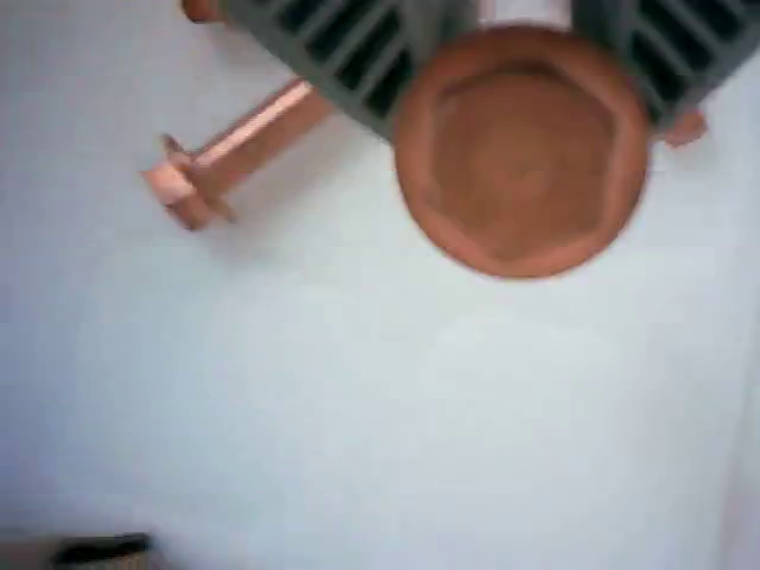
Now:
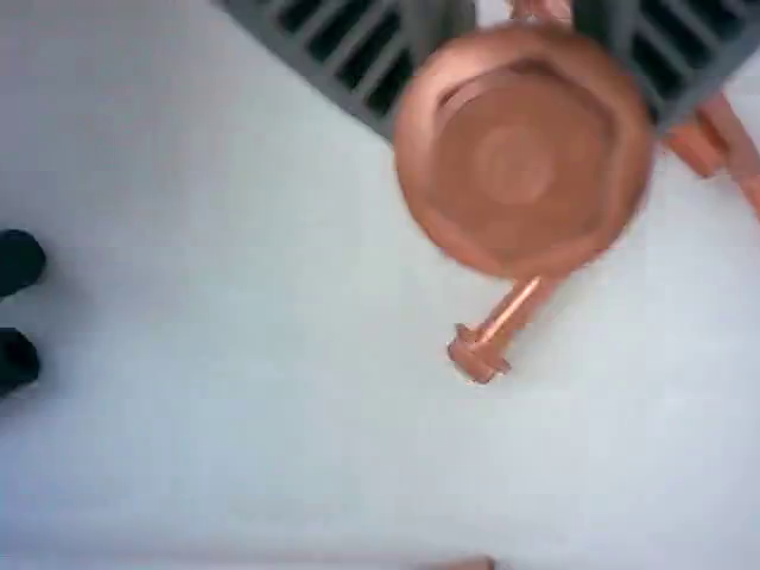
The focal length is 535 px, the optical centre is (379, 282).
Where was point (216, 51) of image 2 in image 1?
out of view
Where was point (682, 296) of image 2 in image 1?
out of view
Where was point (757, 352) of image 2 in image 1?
out of view
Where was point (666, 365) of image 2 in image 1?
out of view
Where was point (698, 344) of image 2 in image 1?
out of view
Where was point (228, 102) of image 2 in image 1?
out of view
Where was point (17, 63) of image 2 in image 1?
out of view
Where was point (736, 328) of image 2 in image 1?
out of view
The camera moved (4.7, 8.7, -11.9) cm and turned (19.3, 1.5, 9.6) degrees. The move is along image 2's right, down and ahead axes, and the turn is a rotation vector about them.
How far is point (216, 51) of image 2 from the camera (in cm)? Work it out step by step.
Match in image 1: out of view, so can't triangulate
Depth: about 37.0 cm
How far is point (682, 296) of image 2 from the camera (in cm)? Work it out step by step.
Match in image 1: out of view, so can't triangulate
Depth: about 33.8 cm
